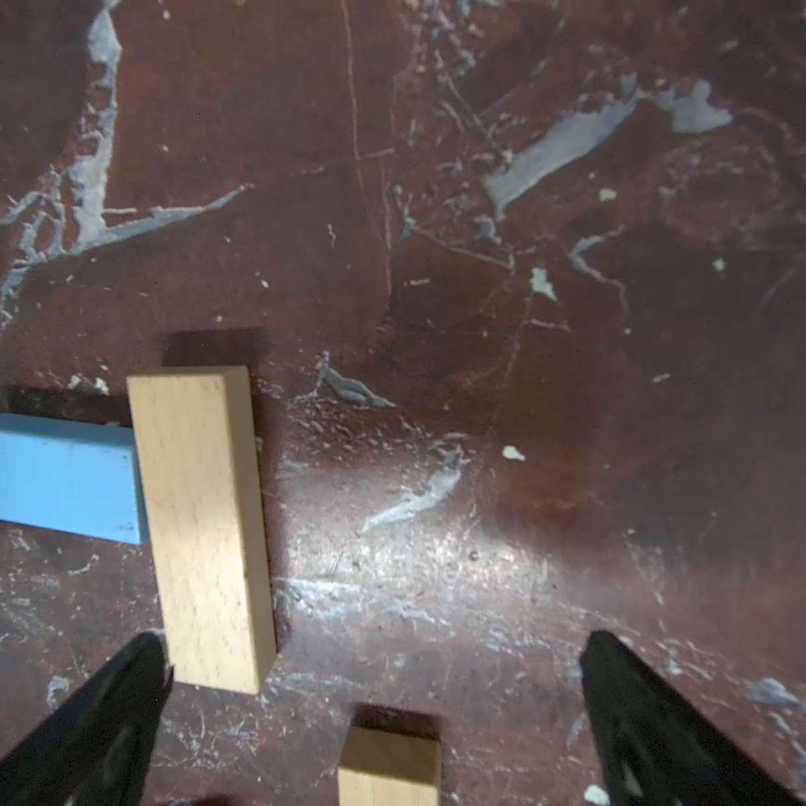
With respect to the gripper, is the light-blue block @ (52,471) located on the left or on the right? Left
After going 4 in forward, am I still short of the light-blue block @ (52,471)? No
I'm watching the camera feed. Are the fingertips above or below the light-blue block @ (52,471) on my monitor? Below
